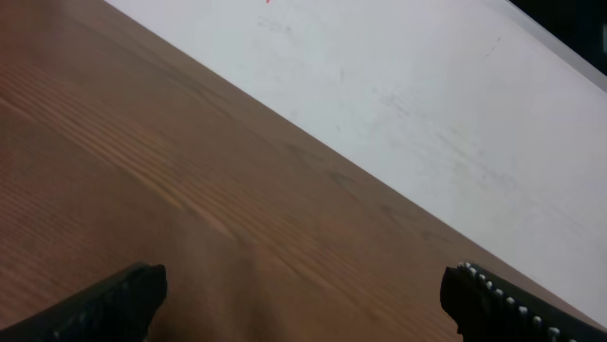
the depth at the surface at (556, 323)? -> Close to 2.4 inches.
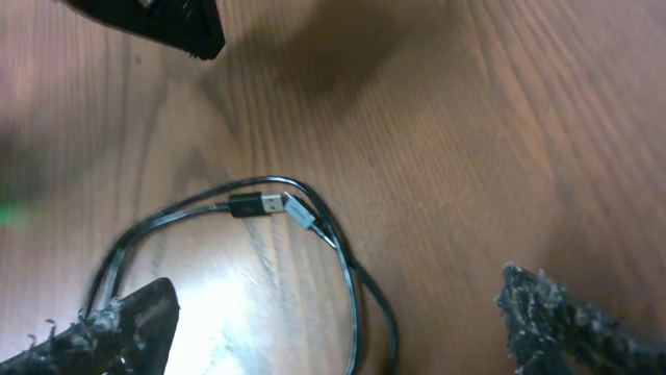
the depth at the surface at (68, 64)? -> Close to 10.5 inches.
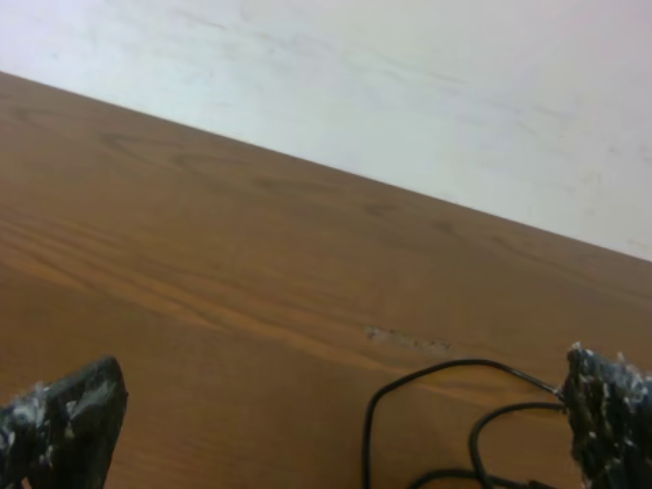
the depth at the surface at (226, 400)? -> Close to 10.9 inches.
